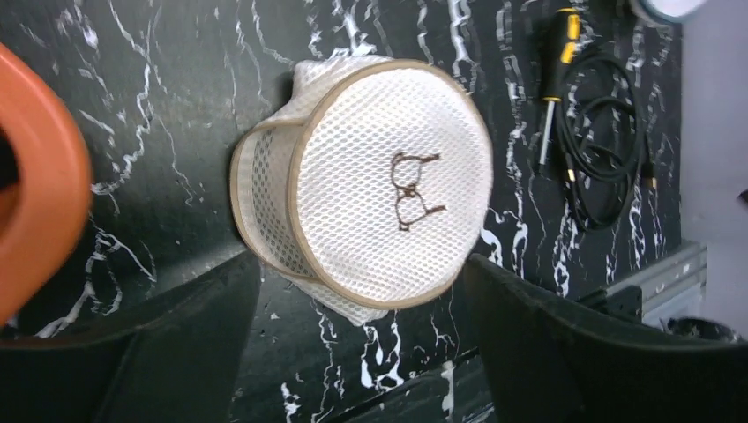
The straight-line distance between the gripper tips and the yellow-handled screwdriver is thirty-four centimetres.
